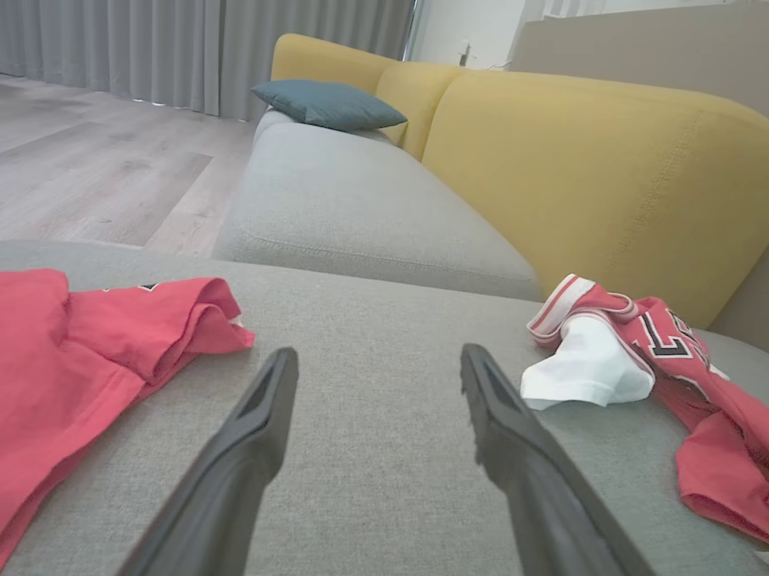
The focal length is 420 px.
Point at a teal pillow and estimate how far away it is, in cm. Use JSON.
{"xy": [329, 104], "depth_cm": 155.6}
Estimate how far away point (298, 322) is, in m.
0.348
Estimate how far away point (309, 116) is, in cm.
150.8
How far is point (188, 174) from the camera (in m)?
1.822
